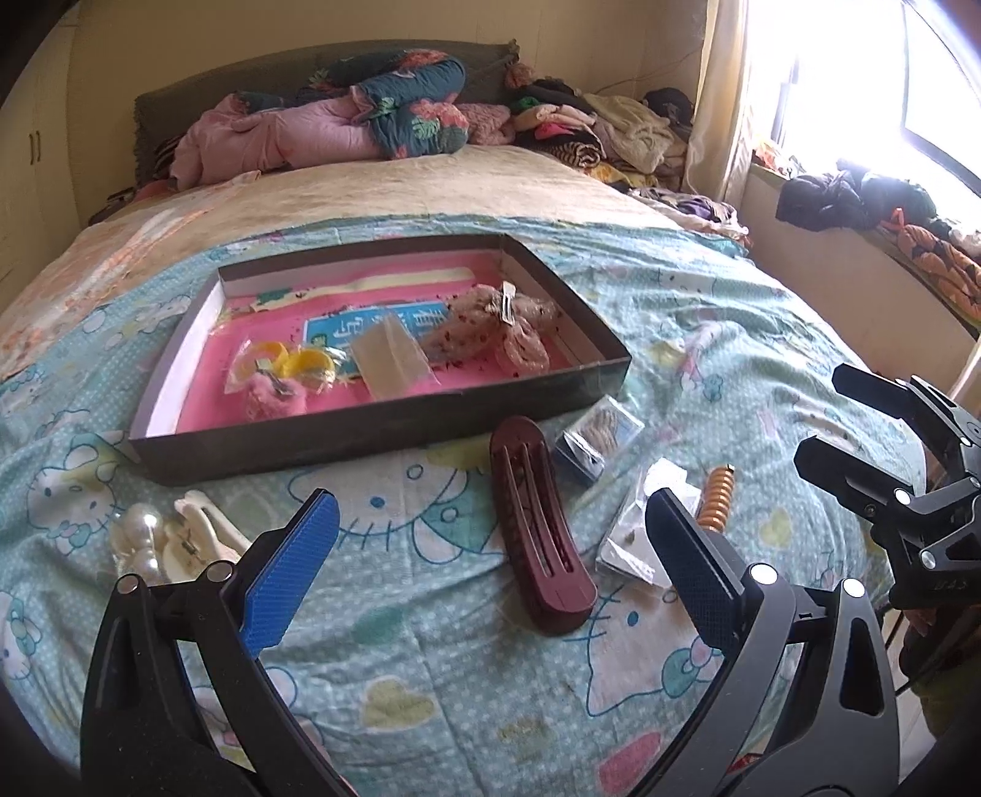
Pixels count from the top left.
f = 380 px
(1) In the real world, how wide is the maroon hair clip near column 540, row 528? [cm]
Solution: approx. 3.1 cm
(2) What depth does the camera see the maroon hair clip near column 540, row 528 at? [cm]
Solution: approx. 16.6 cm
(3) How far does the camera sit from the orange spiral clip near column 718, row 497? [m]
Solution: approx. 0.182 m
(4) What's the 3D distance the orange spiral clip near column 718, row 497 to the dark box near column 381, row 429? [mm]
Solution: approx. 189 mm
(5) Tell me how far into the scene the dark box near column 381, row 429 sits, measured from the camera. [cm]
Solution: approx. 18.2 cm
